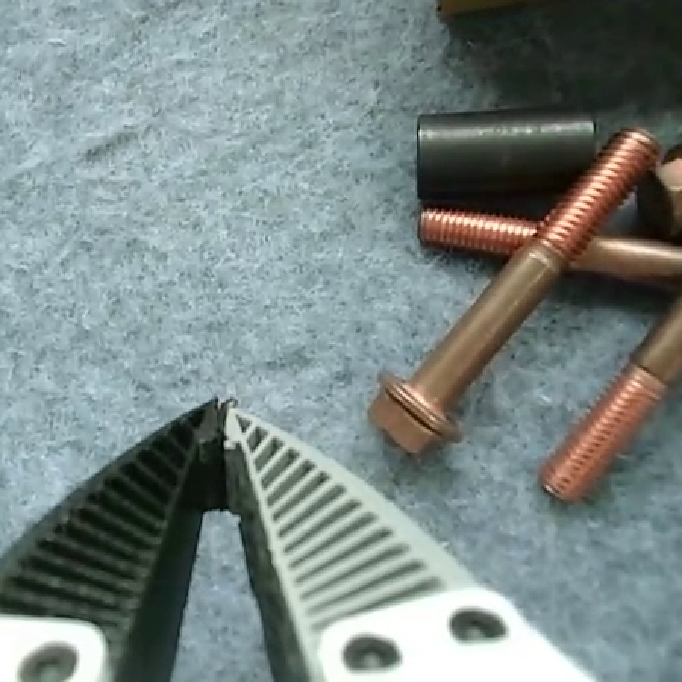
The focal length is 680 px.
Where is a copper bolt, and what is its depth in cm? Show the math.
Pixel: (408, 409)
Edge pixels: (390, 436), (629, 191)
Apparent span = sqrt((629 - 390)^2 + (436 - 191)^2) = 342 px
Physical span ≈ 6.5 cm
Distance = focal length * physical span / apparent span = 680 * 6.5 / 342 = 12.9 cm
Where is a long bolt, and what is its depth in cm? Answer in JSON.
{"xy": [653, 264], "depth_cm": 13.2}
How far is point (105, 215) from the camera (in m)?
0.173
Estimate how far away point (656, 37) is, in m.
0.150
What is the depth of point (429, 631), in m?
0.074
